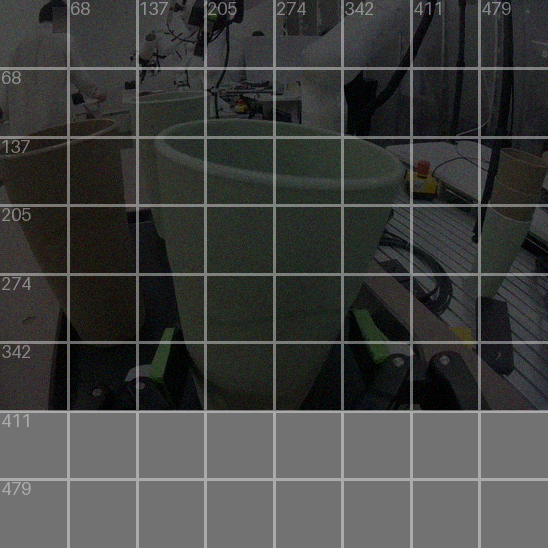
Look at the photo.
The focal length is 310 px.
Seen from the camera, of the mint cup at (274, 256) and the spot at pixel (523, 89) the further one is the spot at pixel (523, 89).
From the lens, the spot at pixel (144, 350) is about 0.206 meters away.
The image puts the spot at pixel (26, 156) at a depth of 0.119 meters.
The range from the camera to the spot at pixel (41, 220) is 0.137 meters.
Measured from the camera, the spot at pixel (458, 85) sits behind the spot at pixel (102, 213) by 0.819 meters.
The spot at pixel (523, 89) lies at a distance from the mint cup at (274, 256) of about 2.584 meters.
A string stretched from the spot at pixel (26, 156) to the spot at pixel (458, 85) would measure 1.292 meters.
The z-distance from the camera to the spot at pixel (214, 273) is 0.070 meters.
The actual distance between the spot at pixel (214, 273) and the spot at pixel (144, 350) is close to 0.183 meters.
